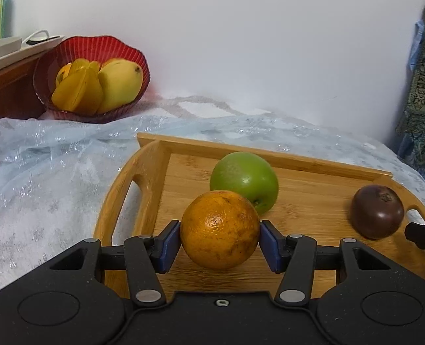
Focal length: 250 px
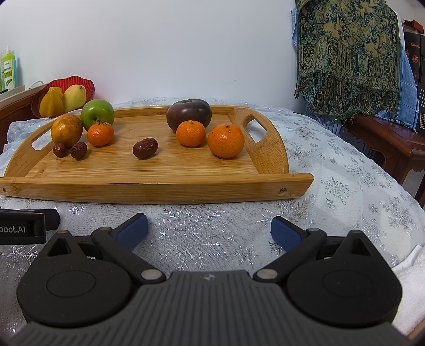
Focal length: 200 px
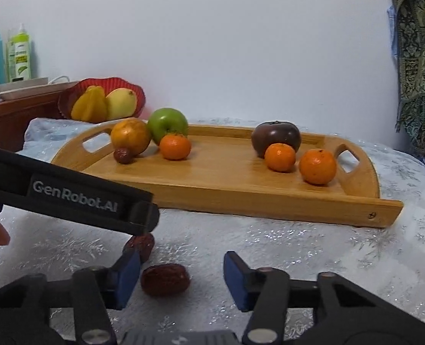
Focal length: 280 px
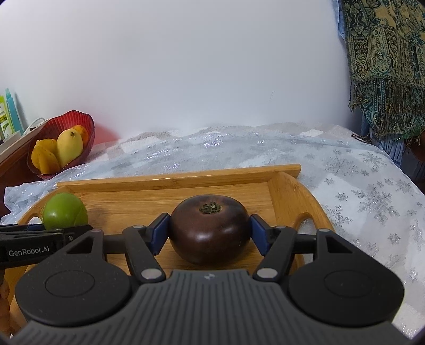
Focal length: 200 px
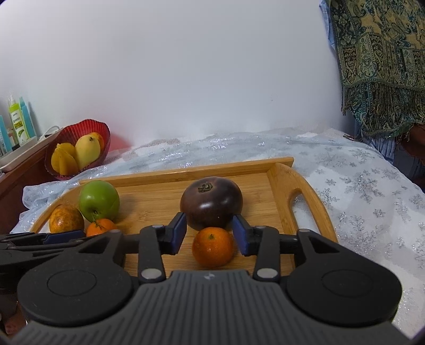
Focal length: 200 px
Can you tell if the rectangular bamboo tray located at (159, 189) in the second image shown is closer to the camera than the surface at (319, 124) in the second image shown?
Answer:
Yes
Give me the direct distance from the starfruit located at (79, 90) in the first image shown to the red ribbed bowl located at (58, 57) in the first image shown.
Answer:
It comes to 0.153 m.
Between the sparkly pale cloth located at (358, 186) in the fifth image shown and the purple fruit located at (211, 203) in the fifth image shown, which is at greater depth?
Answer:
That's the sparkly pale cloth.
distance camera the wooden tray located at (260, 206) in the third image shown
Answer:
It's roughly 0.241 m from the lens.
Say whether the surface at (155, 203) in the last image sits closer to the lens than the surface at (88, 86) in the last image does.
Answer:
Yes
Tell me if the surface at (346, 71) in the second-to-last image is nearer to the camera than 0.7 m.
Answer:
Yes
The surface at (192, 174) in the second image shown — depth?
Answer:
The depth is 0.203 m.
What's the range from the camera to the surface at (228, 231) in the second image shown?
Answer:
It's 0.153 m away.
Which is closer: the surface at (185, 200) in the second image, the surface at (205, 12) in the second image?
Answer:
The surface at (185, 200) in the second image is in front.
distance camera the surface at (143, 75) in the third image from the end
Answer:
That's 0.777 m.
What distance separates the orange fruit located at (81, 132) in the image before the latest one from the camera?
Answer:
0.402 m or so.
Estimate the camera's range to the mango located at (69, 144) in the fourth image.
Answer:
Approximately 0.363 m.
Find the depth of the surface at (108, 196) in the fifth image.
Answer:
Estimated at 0.225 m.
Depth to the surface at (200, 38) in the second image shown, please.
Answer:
Roughly 0.562 m.
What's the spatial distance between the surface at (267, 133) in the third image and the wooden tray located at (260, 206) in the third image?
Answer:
Around 0.148 m, point to point.
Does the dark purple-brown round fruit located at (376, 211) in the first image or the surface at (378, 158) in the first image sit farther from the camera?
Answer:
The farther one is the surface at (378, 158) in the first image.
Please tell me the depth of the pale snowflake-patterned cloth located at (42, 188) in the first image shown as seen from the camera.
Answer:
Close to 0.220 m.
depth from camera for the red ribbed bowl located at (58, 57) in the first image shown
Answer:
Depth: 0.362 m.
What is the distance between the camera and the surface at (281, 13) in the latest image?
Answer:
It's 0.410 m away.
